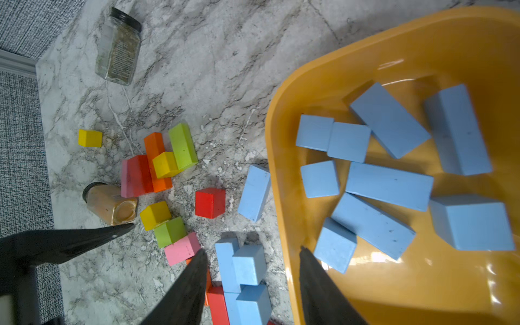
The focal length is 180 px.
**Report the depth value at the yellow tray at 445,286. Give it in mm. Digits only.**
156

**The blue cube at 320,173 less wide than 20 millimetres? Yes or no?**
No.

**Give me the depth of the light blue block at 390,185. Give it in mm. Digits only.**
158

